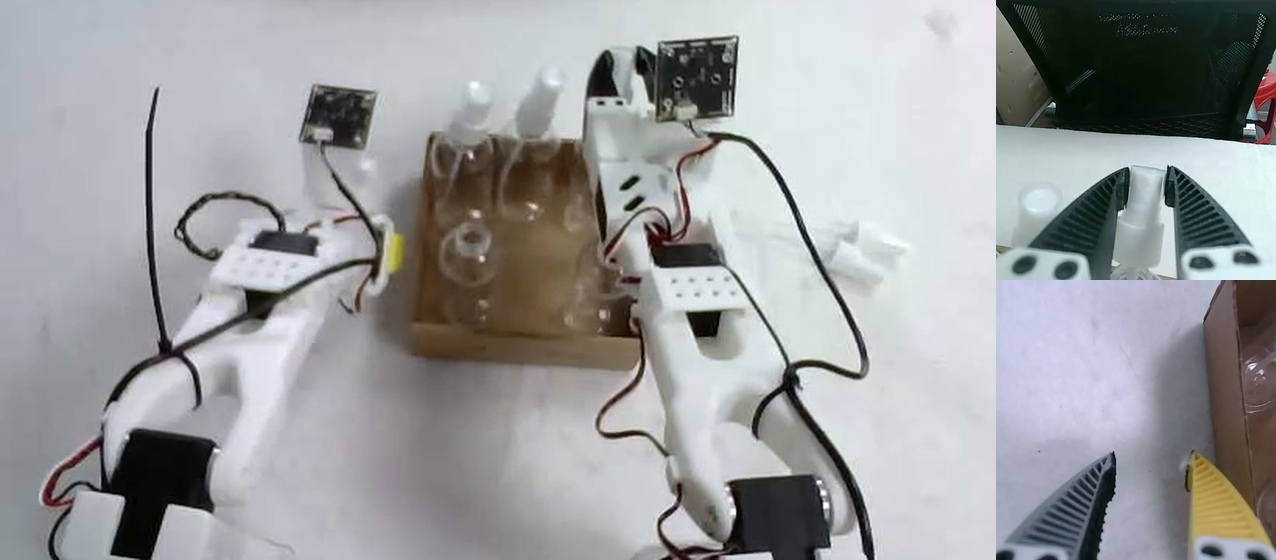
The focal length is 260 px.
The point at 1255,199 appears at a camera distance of 307 mm.
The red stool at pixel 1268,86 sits 1133 mm from the camera.
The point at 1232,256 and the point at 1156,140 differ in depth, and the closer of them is the point at 1232,256.
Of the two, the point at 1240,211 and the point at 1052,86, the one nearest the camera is the point at 1240,211.
